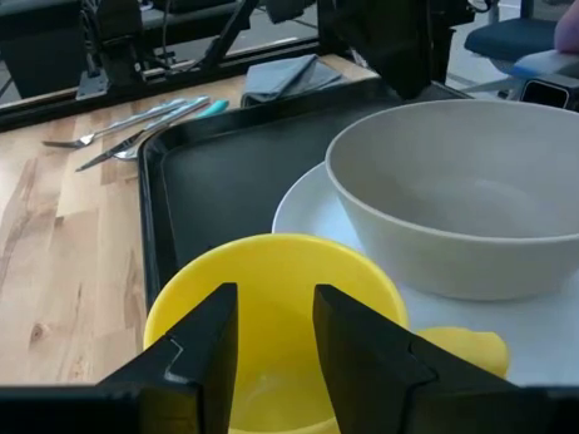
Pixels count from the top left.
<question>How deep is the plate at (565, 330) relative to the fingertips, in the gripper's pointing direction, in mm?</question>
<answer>87</answer>
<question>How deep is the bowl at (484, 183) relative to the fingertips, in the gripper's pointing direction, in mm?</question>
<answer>196</answer>
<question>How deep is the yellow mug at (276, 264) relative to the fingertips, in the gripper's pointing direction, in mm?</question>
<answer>72</answer>
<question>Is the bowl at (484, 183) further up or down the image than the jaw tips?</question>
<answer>up</answer>
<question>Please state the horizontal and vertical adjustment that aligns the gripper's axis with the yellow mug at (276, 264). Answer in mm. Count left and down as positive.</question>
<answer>[-6, 22]</answer>
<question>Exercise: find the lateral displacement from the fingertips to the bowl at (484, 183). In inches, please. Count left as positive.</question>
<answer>-6.7</answer>
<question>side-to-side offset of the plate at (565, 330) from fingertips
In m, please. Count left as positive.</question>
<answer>-0.164</answer>
